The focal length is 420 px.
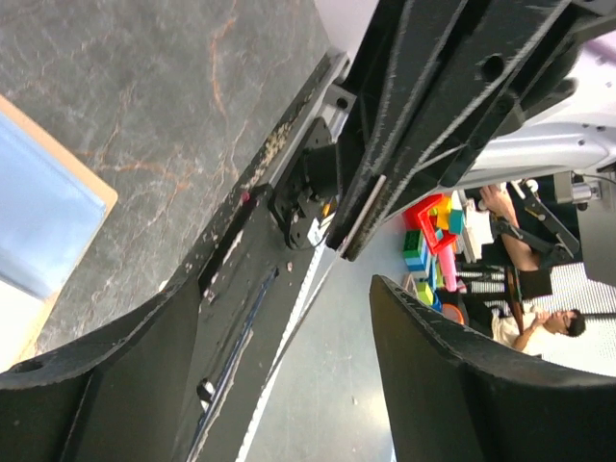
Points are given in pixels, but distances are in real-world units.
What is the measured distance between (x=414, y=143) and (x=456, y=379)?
9.1 centimetres

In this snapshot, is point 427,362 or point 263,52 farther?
point 263,52

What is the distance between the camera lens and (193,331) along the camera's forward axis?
0.14 metres

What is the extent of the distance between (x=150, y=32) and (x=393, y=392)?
1.098ft

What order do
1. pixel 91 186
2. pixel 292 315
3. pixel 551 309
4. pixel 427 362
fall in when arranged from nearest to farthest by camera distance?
pixel 427 362 → pixel 91 186 → pixel 292 315 → pixel 551 309

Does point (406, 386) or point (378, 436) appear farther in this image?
point (378, 436)

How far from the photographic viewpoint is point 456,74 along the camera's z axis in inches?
5.78

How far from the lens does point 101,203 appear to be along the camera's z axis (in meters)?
0.26

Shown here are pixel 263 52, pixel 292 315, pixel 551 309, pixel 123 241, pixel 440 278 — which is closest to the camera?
pixel 123 241

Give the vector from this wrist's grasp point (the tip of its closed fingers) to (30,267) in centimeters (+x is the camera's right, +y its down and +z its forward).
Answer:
(-14.3, 0.1, 7.1)

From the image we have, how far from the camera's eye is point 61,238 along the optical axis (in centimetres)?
23.6

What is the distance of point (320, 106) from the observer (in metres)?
0.59

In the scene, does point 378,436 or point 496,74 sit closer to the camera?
point 496,74

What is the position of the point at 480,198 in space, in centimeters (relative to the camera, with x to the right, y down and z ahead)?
(57.4, -10.7, 141.4)

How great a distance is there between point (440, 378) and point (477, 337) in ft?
0.05

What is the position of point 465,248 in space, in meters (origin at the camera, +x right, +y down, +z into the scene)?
(0.522, 0.060, 1.410)

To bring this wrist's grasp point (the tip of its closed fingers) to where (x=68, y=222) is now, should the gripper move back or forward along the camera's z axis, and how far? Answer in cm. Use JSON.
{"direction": "forward", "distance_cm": 9.3}

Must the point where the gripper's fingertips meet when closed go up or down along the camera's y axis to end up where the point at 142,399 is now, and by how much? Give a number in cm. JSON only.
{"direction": "down", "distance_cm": 1.8}

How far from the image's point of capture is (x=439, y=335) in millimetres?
93

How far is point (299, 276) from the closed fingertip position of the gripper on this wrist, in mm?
327

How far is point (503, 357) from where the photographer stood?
0.261 feet

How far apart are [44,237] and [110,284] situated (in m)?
0.06

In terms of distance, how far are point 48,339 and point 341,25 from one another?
62.5cm

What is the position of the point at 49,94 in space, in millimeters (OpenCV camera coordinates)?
(-161, -85, 251)

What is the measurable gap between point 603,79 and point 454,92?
0.779ft

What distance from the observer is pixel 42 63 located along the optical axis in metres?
0.25

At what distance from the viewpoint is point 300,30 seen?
578 millimetres
